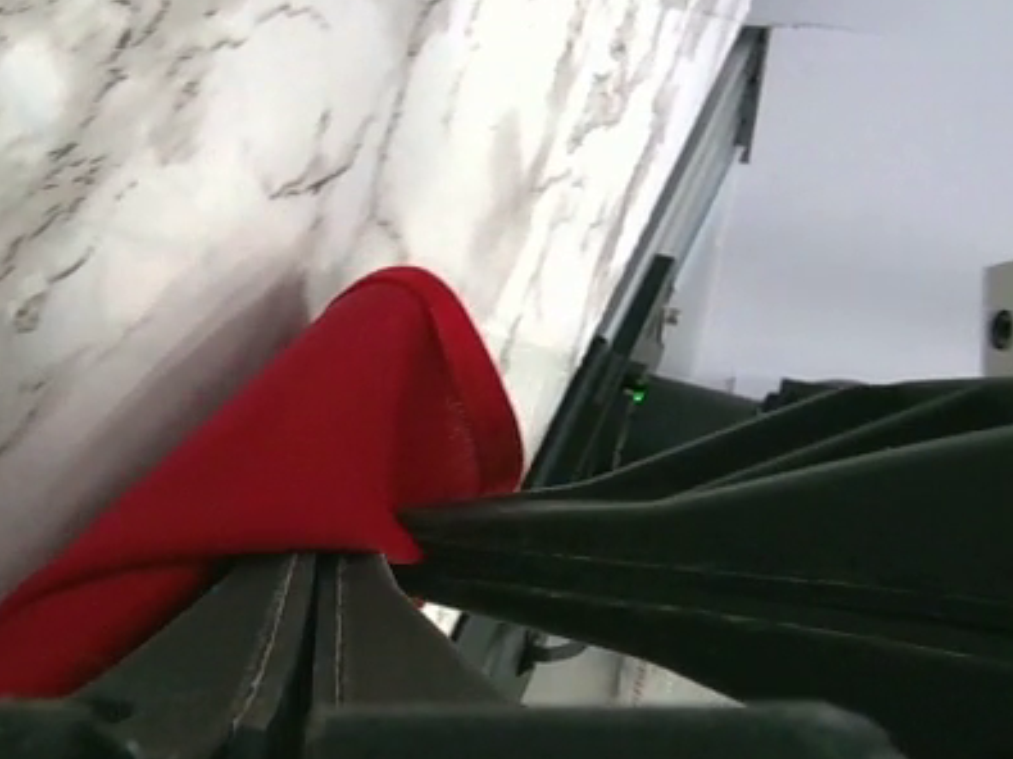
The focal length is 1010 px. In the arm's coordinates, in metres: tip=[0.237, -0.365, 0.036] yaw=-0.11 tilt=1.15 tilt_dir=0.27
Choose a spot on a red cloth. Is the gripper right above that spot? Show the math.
Red cloth: at (380, 416)
Going straight down, the gripper lands at: (213, 493)
Error right in the picture ≈ 0.001 m
Error up in the picture ≈ 0.020 m
Picture right, in the arm's axes = (cos(yaw), sin(yaw)) = (cos(-0.11), sin(-0.11)) = (0.994, -0.110)
Picture up, in the arm's axes = (-sin(yaw), cos(yaw)) = (0.110, 0.994)
Move = error right × picture right + error up × picture up = 0.001 × (0.994, -0.110) + 0.020 × (0.110, 0.994) = (0.003, 0.020) m
New position = tip + move = (0.237, -0.365) + (0.003, 0.020) = (0.240, -0.345) m
Length of the move = √(0.003² + 0.020²) = 0.02022 m
Lined up (within 0.02 m)? 0.02022 ≥ 0.02, so no
